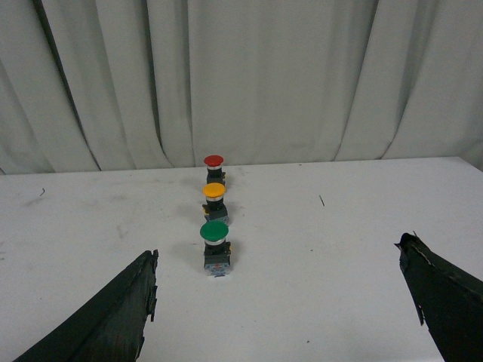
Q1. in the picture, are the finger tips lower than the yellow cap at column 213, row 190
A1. Yes

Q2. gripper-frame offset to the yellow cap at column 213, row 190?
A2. 5.5 centimeters left, 18.3 centimeters down, 34.2 centimeters forward

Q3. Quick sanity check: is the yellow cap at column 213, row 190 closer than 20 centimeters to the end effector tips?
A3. No

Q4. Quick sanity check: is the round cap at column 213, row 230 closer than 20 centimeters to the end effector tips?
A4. No

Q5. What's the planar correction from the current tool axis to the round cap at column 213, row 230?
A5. 4.6 centimeters left, 18.4 centimeters down

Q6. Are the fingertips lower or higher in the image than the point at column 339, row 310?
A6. Higher

